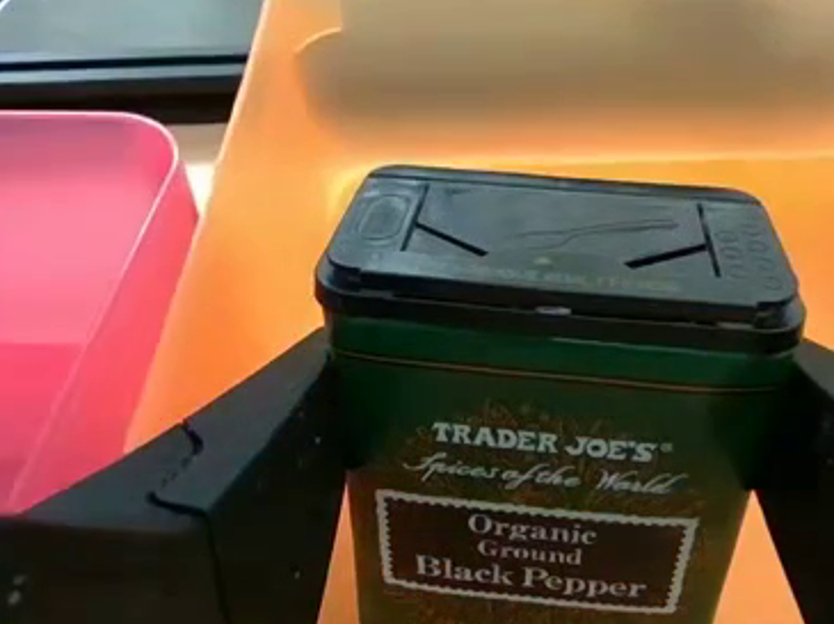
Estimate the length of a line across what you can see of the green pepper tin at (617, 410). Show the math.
Real size: about 5.1 cm
Edge pixels: (346, 410), (778, 410)
Size in the image = 778 - 346 = 432 px
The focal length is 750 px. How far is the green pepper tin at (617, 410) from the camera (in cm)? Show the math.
Depth = focal length * real size / size in the image = 750 * 5.1 / 432 = 8.9 cm
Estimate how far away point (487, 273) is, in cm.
8.3
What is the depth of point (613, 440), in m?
0.09
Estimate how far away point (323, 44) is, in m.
0.20
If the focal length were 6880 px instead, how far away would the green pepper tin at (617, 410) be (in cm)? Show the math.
Depth = focal length * real size / size in the image = 6880 * 5.1 / 432 = 81.2 cm
